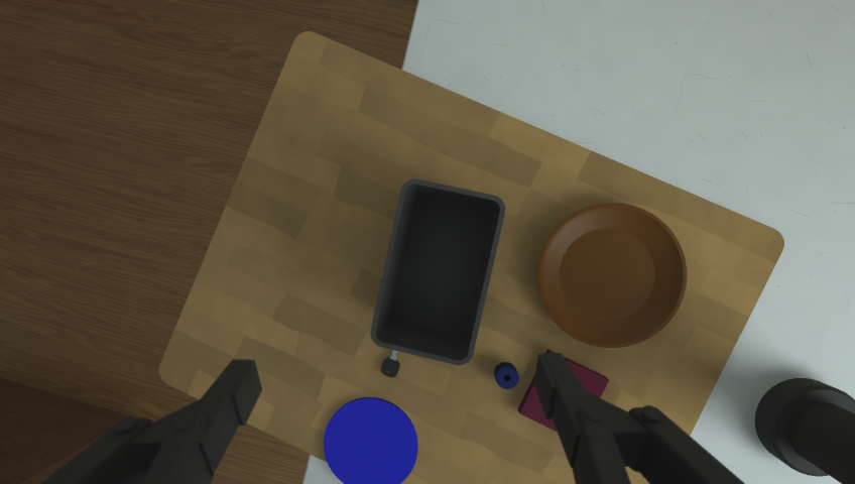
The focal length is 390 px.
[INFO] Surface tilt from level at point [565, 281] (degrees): 1
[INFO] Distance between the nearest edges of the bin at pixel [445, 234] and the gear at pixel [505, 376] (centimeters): 4.6
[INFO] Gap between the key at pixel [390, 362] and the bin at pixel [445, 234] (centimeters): 0.9
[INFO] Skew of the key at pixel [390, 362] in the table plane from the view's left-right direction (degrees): 70
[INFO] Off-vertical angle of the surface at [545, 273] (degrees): 62
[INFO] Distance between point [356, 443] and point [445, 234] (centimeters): 24.8
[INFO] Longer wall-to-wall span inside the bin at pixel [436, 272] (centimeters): 13.9
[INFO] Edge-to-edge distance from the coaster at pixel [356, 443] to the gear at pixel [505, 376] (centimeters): 10.4
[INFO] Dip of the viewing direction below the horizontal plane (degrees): 86
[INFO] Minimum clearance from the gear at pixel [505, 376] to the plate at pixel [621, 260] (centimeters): 6.2
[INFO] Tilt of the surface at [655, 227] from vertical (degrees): 62
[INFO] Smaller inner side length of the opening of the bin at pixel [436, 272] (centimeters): 8.1
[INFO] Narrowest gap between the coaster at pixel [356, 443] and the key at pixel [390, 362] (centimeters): 2.7
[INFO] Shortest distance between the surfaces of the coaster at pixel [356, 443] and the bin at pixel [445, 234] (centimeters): 8.5
